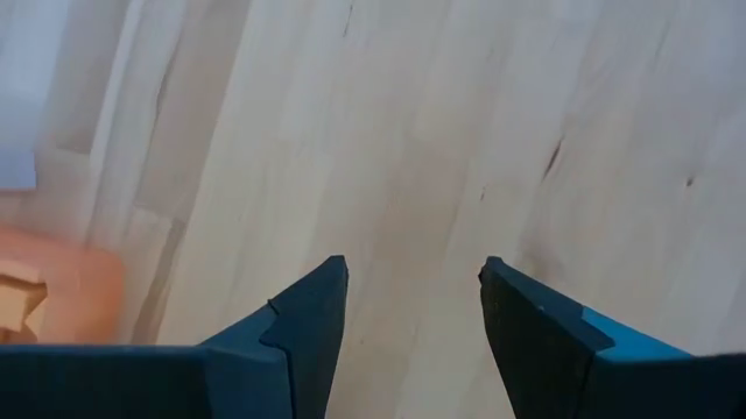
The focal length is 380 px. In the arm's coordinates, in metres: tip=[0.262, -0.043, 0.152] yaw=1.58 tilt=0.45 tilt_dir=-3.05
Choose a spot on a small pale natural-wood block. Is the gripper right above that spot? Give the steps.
Small pale natural-wood block: pixel (21, 296)
Going straight down, the gripper lands at: (400, 263)
Gap right in the image ≈ -0.269 m
Gap up in the image ≈ -0.024 m
Image right, in the arm's axes = (cos(yaw), sin(yaw)) = (cos(1.58), sin(1.58)) = (-0.009, 1.000)
Image up, in the arm's axes = (-sin(yaw), cos(yaw)) = (-1.000, -0.009)
Move = gap right * image right + gap up * image up = -0.269 * (-0.009, 1.000) + (-0.024) * (-1.000, -0.009) = (0.026, -0.269) m
Target = tip + move = (0.262, -0.043) + (0.026, -0.269) = (0.288, -0.312) m
Length of the move = sqrt(0.026^2 + (-0.269)^2) = 0.270 m
Lined up (within 0.02 m)? 0.270 >= 0.02, so no
